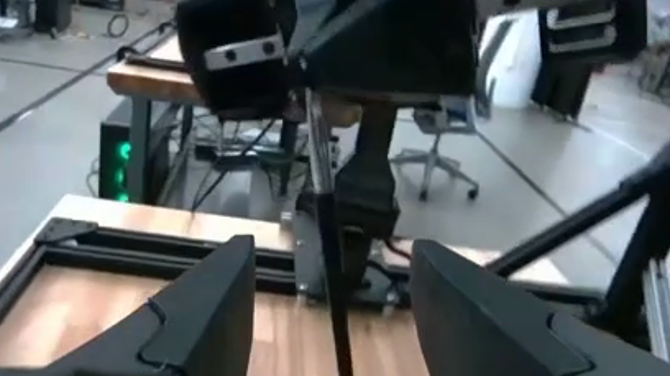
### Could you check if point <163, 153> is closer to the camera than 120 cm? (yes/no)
no

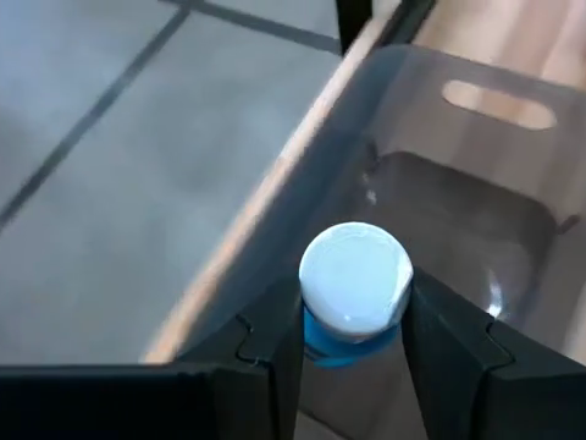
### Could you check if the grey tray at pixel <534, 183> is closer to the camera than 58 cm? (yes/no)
yes

